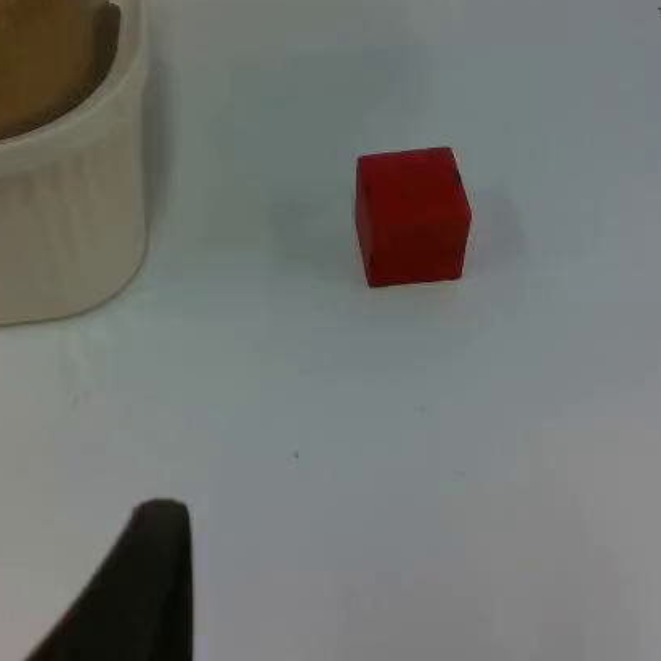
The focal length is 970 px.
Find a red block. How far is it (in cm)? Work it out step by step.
Pixel: (414, 215)
Edges: (407, 151), (420, 282)
Size in the image = sqrt((420 - 407)^2 + (282 - 151)^2) = 132 px
Actual size: about 6.7 cm
Depth = focal length * actual size / size in the image = 970 * 6.7 / 132 = 49.2 cm
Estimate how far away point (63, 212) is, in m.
0.445
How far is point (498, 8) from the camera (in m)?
0.659
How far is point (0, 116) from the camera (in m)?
0.402
